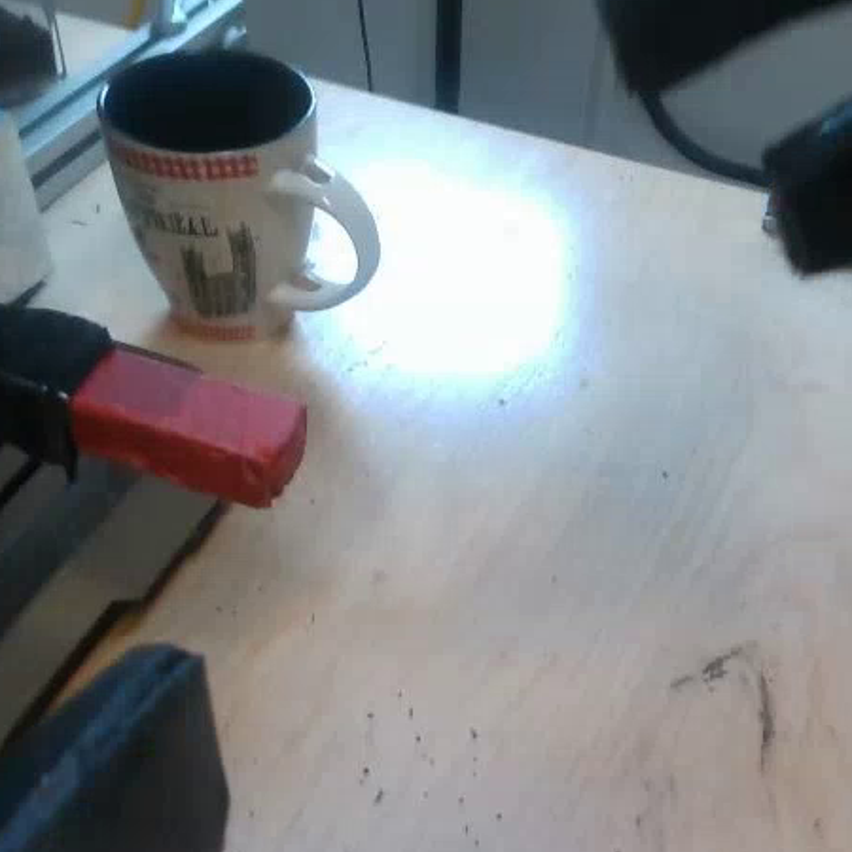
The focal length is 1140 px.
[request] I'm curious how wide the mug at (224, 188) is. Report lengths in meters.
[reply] About 0.078 meters
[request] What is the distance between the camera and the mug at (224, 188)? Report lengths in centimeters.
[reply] About 42.6 centimeters
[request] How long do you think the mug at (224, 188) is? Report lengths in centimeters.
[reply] About 11.2 centimeters
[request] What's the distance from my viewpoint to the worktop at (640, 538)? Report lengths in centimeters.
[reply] About 43.0 centimeters
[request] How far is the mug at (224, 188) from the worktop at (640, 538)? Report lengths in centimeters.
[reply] About 20.2 centimeters
